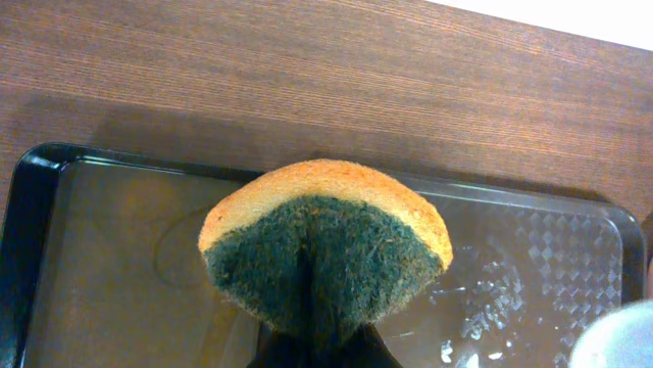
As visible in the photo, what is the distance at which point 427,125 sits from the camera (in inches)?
13.52

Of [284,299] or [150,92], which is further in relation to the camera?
[150,92]

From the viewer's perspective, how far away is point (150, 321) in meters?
0.272

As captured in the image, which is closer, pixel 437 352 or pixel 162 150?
pixel 162 150

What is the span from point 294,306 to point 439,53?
1.150 ft

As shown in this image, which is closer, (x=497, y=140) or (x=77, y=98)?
(x=77, y=98)

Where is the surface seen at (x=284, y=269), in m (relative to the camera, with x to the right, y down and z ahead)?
(-0.010, 0.019, 0.074)

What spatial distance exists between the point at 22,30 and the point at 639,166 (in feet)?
2.147

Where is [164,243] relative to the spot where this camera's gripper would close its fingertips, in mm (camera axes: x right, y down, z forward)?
(-136, 16, 183)

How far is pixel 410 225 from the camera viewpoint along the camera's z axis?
0.241ft

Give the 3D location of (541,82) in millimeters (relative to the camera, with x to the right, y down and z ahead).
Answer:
(248, -119, 380)

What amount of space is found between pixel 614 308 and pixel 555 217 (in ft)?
0.426

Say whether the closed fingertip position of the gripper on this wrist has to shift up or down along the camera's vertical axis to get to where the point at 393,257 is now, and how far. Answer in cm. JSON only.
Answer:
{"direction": "up", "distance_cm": 1.8}

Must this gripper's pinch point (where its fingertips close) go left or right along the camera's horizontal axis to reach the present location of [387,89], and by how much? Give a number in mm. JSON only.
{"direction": "right", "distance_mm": 62}

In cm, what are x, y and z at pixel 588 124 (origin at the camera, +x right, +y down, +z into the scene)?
(31.1, -7.2, 39.0)

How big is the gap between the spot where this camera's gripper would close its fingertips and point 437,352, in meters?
0.286

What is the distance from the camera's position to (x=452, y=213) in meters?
0.340

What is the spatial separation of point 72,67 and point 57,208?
0.117m

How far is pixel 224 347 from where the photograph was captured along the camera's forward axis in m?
0.283

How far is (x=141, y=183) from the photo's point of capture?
0.277 m

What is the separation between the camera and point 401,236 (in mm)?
73

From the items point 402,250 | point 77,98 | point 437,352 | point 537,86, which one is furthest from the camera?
point 537,86

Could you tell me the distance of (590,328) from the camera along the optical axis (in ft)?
1.205

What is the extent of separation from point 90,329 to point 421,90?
369 mm

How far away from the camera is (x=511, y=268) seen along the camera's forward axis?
1.151ft

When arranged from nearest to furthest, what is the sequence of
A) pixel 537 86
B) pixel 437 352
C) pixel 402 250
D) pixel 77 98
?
pixel 402 250 < pixel 77 98 < pixel 437 352 < pixel 537 86

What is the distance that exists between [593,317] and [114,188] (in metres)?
0.507
